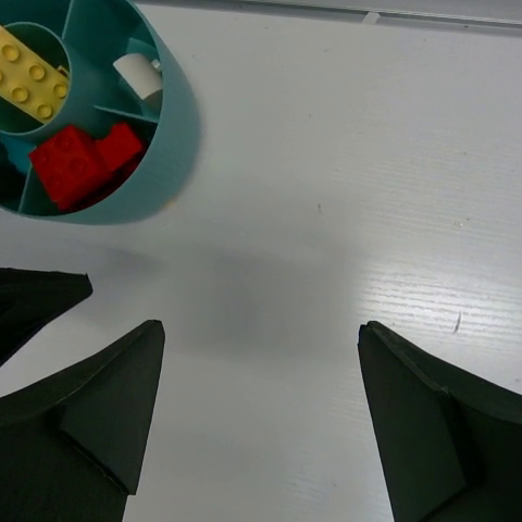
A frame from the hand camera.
The straight-line distance between the gripper tips and the yellow brick at 2,64 is 213 millimeters.
To be level with the red lego at 72,171, the gripper must still advance 121 millimeters.
Lining my fingers up with the red lego at 72,171 takes a sideways move of 108 millimeters to the left.
